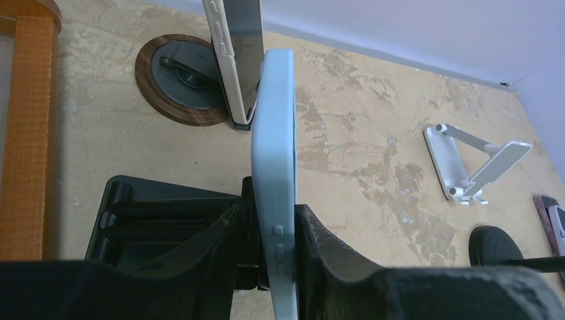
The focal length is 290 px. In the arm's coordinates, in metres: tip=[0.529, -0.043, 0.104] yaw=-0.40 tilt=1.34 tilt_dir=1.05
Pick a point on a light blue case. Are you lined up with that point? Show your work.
Light blue case: pixel (273, 139)
Spot straight below the gripper: (221, 243)
Offset right in the picture: about -0.029 m, ignoring height (the point only appears right of the landing spot because of the viewpoint)
Offset up in the picture: about -0.001 m
Picture right, in the arm's axes = (cos(yaw), sin(yaw)) = (cos(-0.40), sin(-0.40)) = (0.921, -0.389)
Picture up, in the arm's axes = (-sin(yaw), cos(yaw)) = (0.389, 0.921)
Move = offset right * picture right + offset up * picture up = -0.029 * (0.921, -0.389) + (-0.001) * (0.389, 0.921) = (-0.027, 0.010) m
Goal = tip + move = (0.529, -0.043) + (-0.027, 0.010) = (0.502, -0.033) m
Length of the move = sqrt((-0.027)^2 + 0.010^2) = 0.029 m
Lined up (within 0.02 m)? 0.029 >= 0.02, so no
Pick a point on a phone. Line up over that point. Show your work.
Phone: pixel (232, 15)
Spot straight below the gripper: (221, 243)
Offset right in the picture: about -0.037 m, ignoring height (the point only appears right of the landing spot because of the viewpoint)
Offset up in the picture: about 0.108 m
Picture right, in the arm's axes = (cos(yaw), sin(yaw)) = (cos(-0.40), sin(-0.40)) = (0.921, -0.389)
Picture up, in the arm's axes = (-sin(yaw), cos(yaw)) = (0.389, 0.921)
Move = offset right * picture right + offset up * picture up = -0.037 * (0.921, -0.389) + 0.108 * (0.389, 0.921) = (0.008, 0.114) m
Goal = tip + move = (0.529, -0.043) + (0.008, 0.114) = (0.537, 0.071) m
Length of the move = sqrt(0.008^2 + 0.114^2) = 0.114 m
Lined up before moving (within 0.02 m)? 0.114 >= 0.02, so no
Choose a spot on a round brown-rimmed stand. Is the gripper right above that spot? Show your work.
Round brown-rimmed stand: pixel (185, 97)
Spot straight below the gripper: (221, 243)
Offset right in the picture: about -0.048 m
Offset up in the picture: about 0.112 m
Picture right, in the arm's axes = (cos(yaw), sin(yaw)) = (cos(-0.40), sin(-0.40)) = (0.921, -0.389)
Picture up, in the arm's axes = (-sin(yaw), cos(yaw)) = (0.389, 0.921)
Move = offset right * picture right + offset up * picture up = -0.048 * (0.921, -0.389) + 0.112 * (0.389, 0.921) = (-0.001, 0.122) m
Goal = tip + move = (0.529, -0.043) + (-0.001, 0.122) = (0.528, 0.079) m
Length of the move = sqrt((-0.001)^2 + 0.122^2) = 0.122 m
Lined up (within 0.02 m)? 0.122 >= 0.02, so no
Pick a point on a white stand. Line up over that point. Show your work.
White stand: pixel (462, 188)
Spot straight below the gripper: (221, 243)
Offset right in the picture: about 0.313 m
Offset up in the picture: about 0.099 m
Picture right, in the arm's axes = (cos(yaw), sin(yaw)) = (cos(-0.40), sin(-0.40)) = (0.921, -0.389)
Picture up, in the arm's axes = (-sin(yaw), cos(yaw)) = (0.389, 0.921)
Move = offset right * picture right + offset up * picture up = 0.313 * (0.921, -0.389) + 0.099 * (0.389, 0.921) = (0.327, -0.031) m
Goal = tip + move = (0.529, -0.043) + (0.327, -0.031) = (0.856, -0.074) m
Length of the move = sqrt(0.327^2 + (-0.031)^2) = 0.328 m
Lined up before moving (within 0.02 m)? 0.328 >= 0.02, so no
